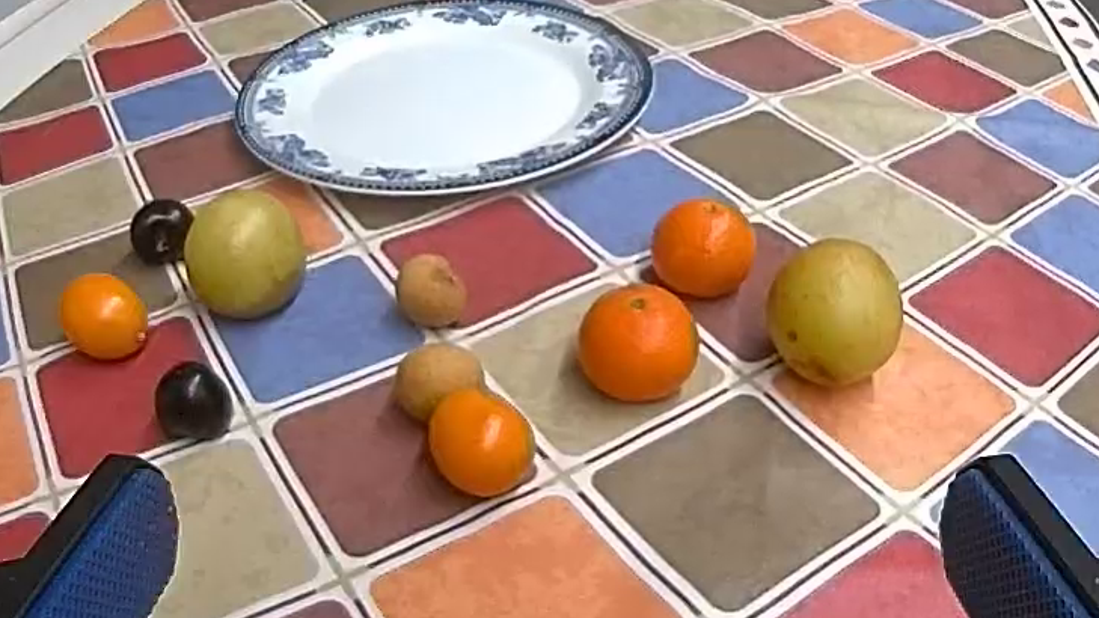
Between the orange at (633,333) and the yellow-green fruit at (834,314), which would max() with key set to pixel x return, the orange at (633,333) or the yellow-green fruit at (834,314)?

the yellow-green fruit

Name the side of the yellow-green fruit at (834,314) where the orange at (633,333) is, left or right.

left

